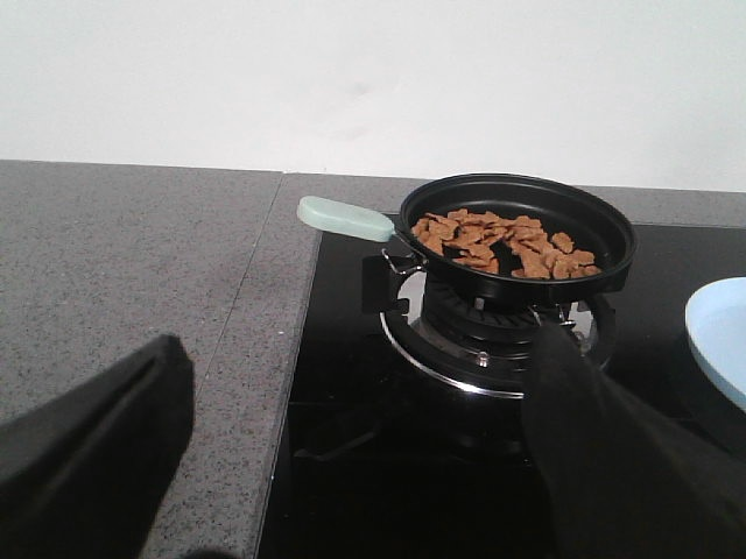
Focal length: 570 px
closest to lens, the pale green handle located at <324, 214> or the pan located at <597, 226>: The pale green handle
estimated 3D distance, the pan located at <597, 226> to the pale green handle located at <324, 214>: 9 in
